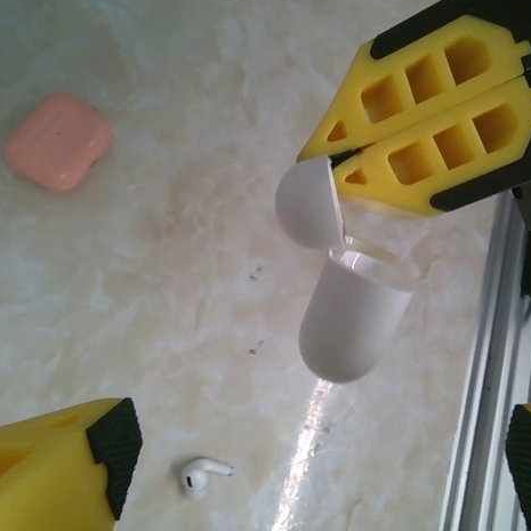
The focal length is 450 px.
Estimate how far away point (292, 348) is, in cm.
33.2
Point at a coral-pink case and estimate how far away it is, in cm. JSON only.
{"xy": [57, 141], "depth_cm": 26.8}
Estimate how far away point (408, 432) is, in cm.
36.2
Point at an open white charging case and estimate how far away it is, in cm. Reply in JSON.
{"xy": [351, 319], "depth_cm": 9.9}
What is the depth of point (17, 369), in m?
0.252
